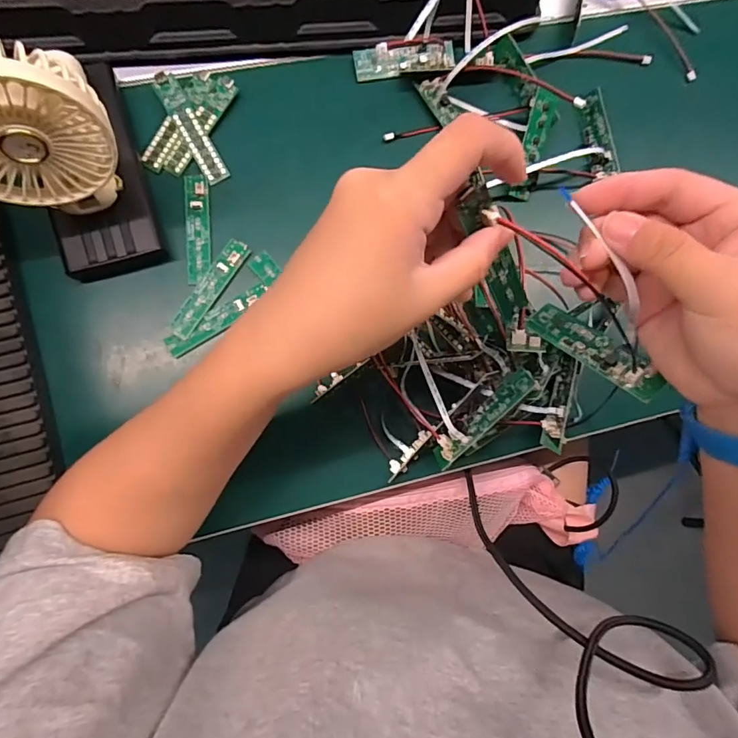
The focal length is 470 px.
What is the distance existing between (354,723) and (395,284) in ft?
0.616

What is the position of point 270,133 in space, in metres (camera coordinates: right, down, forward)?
(-0.077, -0.186, 0.380)

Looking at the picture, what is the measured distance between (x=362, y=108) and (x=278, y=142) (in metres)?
0.074

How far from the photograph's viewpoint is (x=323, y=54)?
38.4 centimetres

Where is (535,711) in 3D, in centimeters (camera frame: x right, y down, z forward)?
(8.4, 17.2, 23.3)

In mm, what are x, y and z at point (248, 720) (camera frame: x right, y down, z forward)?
(-51, 150, 200)

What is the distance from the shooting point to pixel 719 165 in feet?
1.390

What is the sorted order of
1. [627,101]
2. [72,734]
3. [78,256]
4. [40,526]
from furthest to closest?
[627,101], [78,256], [40,526], [72,734]

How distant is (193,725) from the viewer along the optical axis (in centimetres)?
19.6

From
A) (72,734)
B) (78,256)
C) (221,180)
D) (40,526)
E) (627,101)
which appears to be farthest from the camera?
(627,101)

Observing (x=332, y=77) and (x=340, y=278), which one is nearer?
(x=340, y=278)

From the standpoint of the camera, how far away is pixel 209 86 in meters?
0.368

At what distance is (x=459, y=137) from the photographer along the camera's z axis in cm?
16.6

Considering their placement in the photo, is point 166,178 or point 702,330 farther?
point 166,178

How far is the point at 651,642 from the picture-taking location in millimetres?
285

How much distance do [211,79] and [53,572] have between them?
13.78 inches

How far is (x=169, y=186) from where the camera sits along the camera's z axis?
0.367m

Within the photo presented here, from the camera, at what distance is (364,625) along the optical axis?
24.9 centimetres

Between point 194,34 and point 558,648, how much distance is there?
1.613 feet

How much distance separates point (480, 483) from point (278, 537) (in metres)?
0.183

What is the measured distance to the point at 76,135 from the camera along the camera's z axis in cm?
26.2
